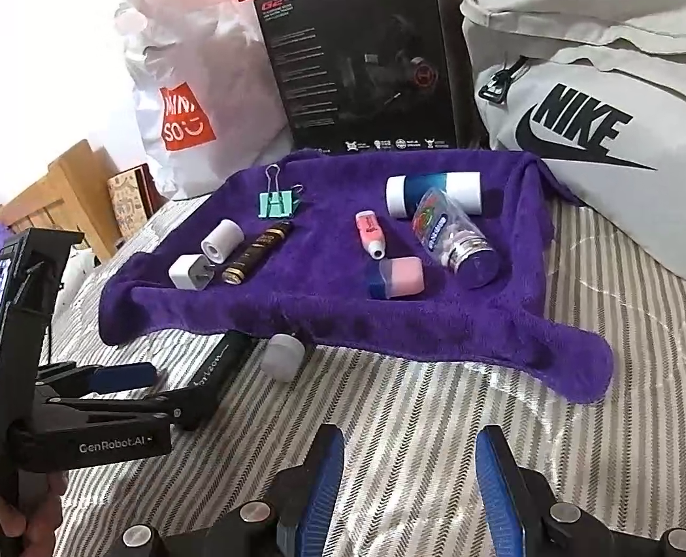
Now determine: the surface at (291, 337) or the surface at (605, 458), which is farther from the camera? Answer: surface at (291, 337)
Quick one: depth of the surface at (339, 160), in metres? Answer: 0.398
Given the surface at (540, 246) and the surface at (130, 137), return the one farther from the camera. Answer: surface at (130, 137)
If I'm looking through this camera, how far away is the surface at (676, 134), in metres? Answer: 0.171
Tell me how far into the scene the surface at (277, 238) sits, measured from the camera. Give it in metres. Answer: 0.353
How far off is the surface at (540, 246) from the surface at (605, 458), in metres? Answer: 0.128
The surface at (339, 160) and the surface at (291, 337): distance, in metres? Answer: 0.222
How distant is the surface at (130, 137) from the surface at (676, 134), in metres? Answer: 0.963
